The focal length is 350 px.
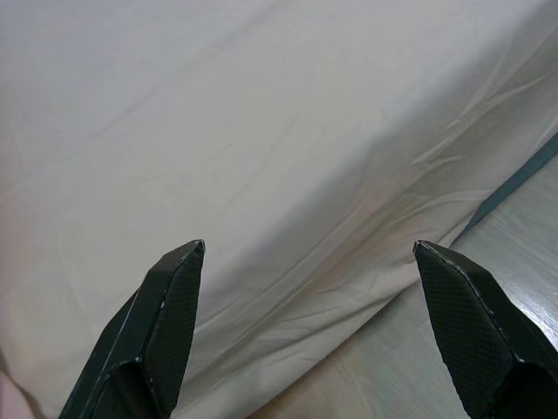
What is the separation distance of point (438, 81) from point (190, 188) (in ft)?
0.701

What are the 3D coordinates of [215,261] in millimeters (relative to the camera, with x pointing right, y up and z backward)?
(-47, -41, -255)

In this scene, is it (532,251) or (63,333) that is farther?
(532,251)

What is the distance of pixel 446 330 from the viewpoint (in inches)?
3.66

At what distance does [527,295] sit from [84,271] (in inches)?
24.27

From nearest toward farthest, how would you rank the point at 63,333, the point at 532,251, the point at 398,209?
the point at 63,333 < the point at 398,209 < the point at 532,251

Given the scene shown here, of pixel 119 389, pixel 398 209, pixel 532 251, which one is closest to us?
pixel 119 389

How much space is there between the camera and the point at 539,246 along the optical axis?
22.74 inches

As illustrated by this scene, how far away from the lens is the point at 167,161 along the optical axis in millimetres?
310

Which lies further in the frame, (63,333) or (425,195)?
(425,195)

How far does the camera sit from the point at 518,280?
56.7 centimetres

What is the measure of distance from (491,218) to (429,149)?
16.25 inches

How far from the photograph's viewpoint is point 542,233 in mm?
584

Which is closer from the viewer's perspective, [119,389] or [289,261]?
[119,389]

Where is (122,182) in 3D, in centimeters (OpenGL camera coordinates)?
(-14.1, 2.0, -31.3)

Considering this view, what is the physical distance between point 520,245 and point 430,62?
1.487ft

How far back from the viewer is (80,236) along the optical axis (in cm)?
29.6

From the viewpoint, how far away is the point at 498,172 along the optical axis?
1.245 feet

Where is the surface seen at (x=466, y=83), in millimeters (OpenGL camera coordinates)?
(148, 97, -279)

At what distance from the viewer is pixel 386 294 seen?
1.301 feet

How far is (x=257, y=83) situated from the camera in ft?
1.068

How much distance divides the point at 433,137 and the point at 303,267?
0.152 m

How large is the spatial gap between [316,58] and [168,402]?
0.305 meters
